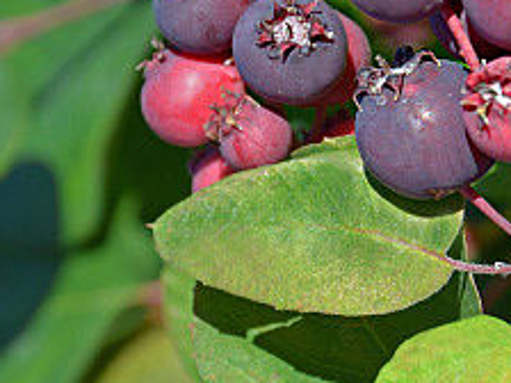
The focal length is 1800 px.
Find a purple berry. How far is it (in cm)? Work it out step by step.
Location: (416, 128)
Edges: (393, 67), (441, 194)
Size in pixels = sqrt((441 - 393)**2 + (194 - 67)**2) = 136 px
Real size ~ 1.0 cm
Distance from the camera = focal length * real size / size in pixels = 1800 * 1.0 / 136 = 13.2 cm
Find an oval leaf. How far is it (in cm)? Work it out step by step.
Location: (311, 238)
Edges: (156, 226), (448, 247)
Size in pixels = sqrt((448 - 156)**2 + (247 - 226)**2) = 293 px
Real size ~ 2.2 cm
Distance from the camera = focal length * real size / size in pixels = 1800 * 2.2 / 293 = 13.5 cm
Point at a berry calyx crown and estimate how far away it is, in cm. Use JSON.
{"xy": [391, 74], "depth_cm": 13.4}
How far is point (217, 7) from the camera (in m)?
0.14
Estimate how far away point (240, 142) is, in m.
0.14
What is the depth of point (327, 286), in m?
0.14
